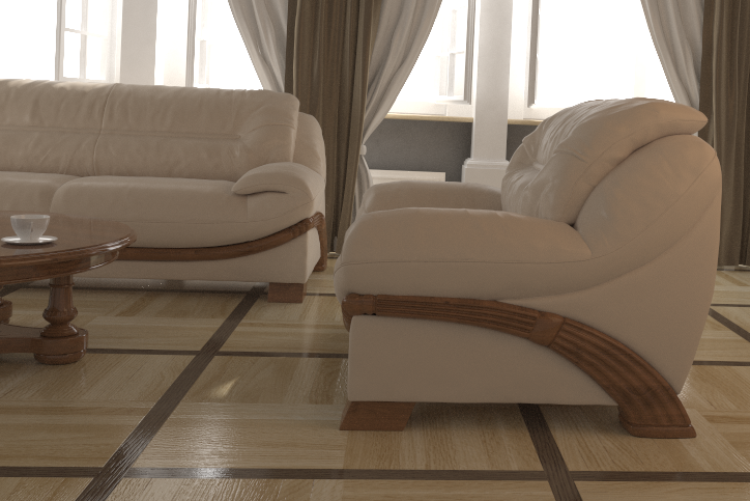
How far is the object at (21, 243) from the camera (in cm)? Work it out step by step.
Edge pixels: (1, 241), (57, 239)
Actual size ≈ 16.5 cm
Size in pixels = √((57 - 1)² + (241 - 239)²) = 56 px
Focal length ≈ 920 px
Depth = focal length × actual size / size in pixels = 920 × 16.5 / 56 = 271.1 cm
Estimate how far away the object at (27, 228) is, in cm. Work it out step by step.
Edge pixels: (10, 220), (49, 220)
Actual size ≈ 11.4 cm
Size in pixels = 49 - 10 = 39 px
Depth = focal length × actual size / size in pixels = 920 × 11.4 / 39 = 268.9 cm
